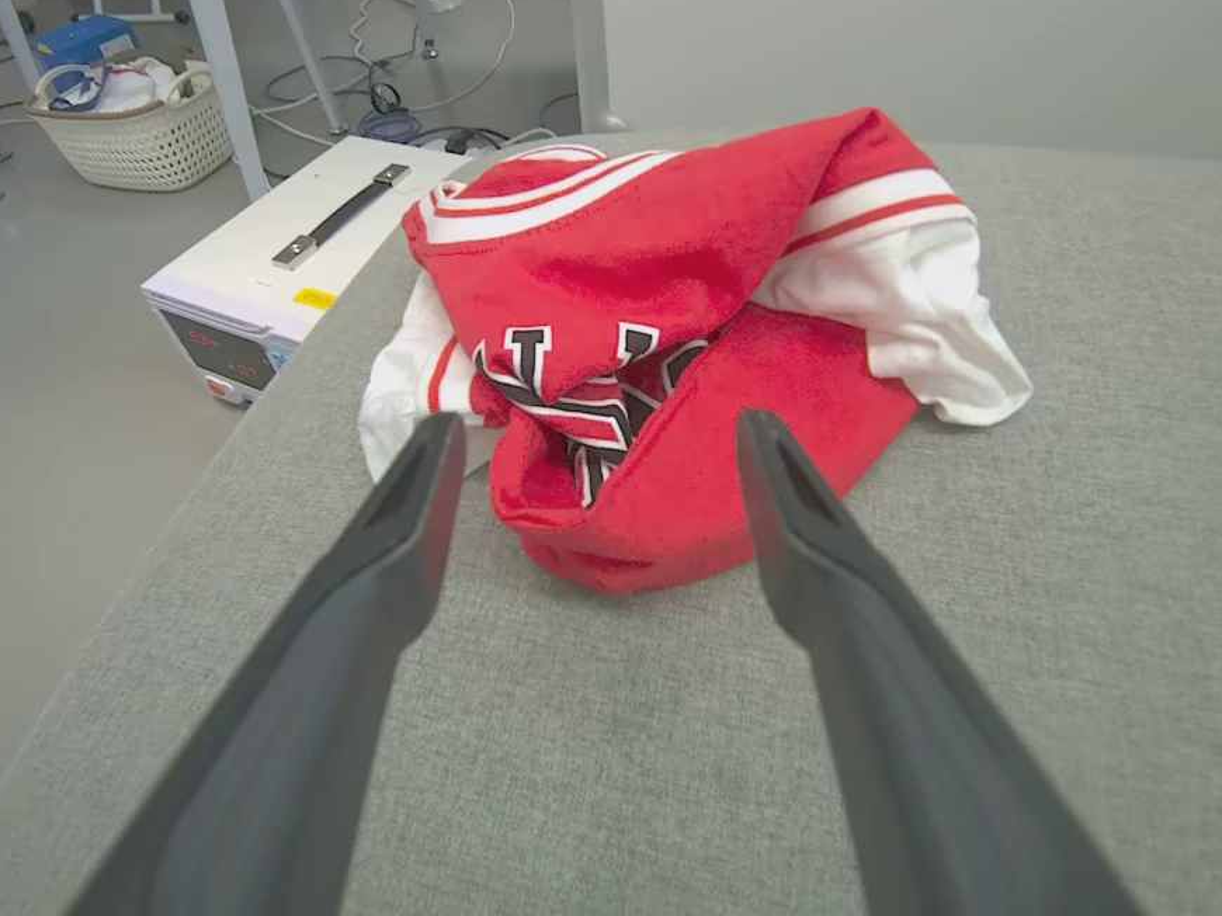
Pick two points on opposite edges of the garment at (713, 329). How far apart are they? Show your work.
Actual size ~ 21.9 cm
Edges: (362, 450), (979, 239)
Size in the image = sqrt((979 - 362)**2 + (450 - 239)**2) = 652 px
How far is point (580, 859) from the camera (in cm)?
16.3
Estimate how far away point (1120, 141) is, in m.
0.547
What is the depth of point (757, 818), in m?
0.163
